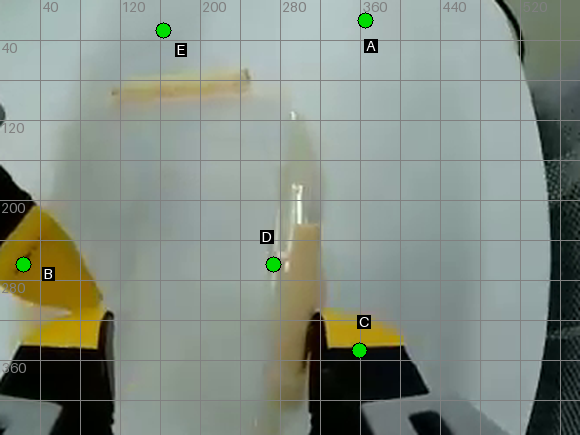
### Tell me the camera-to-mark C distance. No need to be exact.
4 inches

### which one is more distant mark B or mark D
Mark D

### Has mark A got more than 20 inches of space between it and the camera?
Nope

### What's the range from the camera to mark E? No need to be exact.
10 inches

